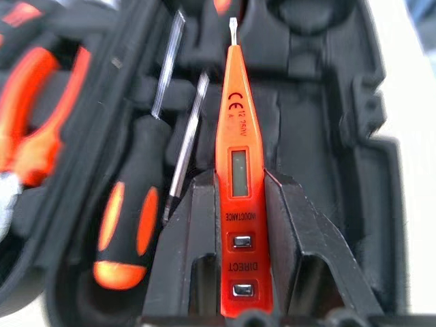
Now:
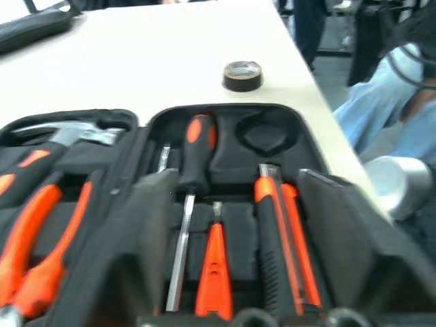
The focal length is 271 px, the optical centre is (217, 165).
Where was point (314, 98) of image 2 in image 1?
out of view
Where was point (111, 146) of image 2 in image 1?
[112, 7]
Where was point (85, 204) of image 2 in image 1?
[82, 74]
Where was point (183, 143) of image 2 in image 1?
[201, 9]
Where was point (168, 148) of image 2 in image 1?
[183, 17]
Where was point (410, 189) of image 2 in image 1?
out of view
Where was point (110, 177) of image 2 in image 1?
[110, 44]
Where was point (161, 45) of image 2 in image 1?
out of view
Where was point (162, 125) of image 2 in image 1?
out of view
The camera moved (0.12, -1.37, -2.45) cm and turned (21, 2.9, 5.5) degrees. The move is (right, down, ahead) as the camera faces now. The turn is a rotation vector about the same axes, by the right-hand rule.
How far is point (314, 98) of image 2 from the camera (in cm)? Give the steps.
Same point in image 1: out of view, so can't triangulate
Estimated depth ≈ 31.3 cm
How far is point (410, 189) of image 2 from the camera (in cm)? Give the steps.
Same point in image 1: out of view, so can't triangulate
Estimated depth ≈ 34.3 cm
